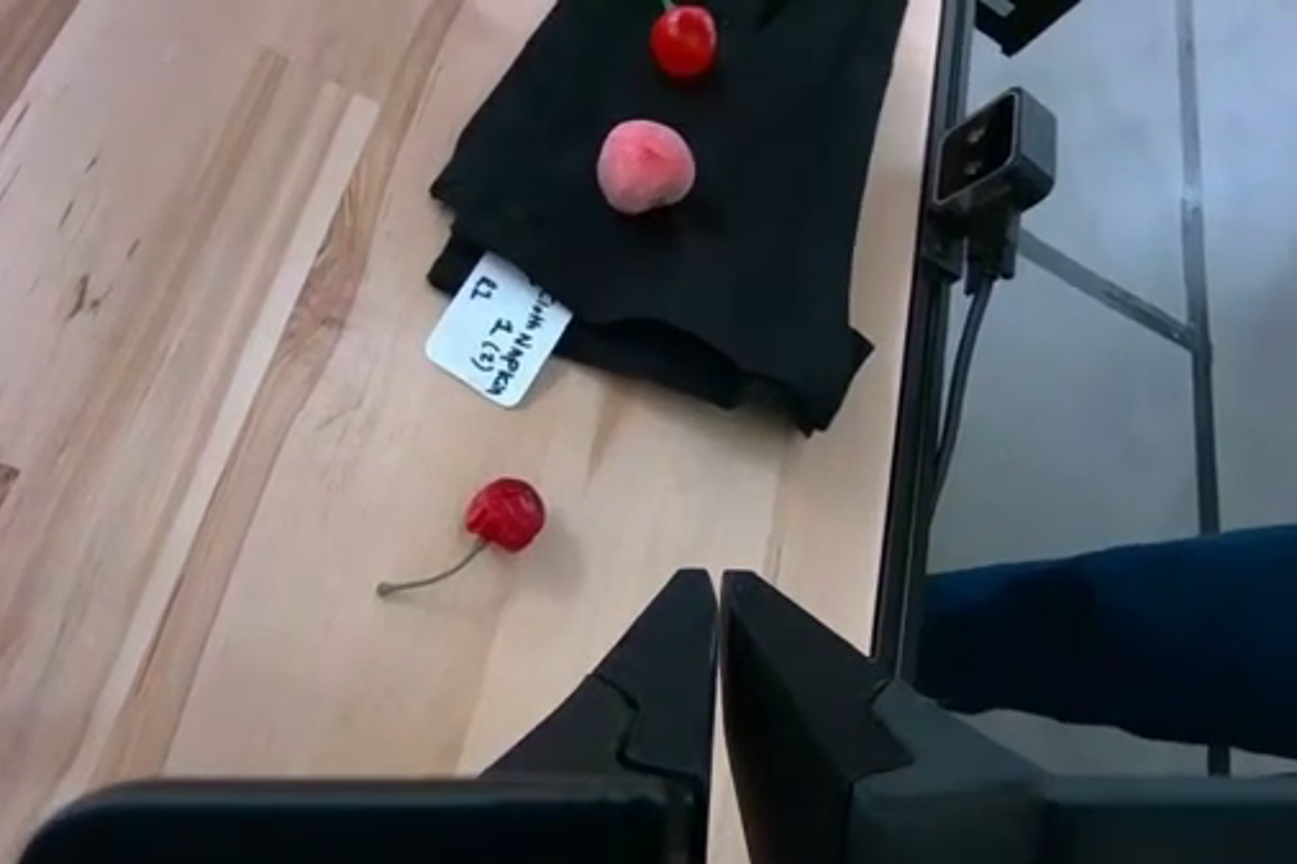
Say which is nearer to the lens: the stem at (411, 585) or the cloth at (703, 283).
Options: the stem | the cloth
the stem
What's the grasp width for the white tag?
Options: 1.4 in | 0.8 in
1.4 in
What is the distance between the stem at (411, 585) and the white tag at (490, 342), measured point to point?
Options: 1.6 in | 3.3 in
3.3 in
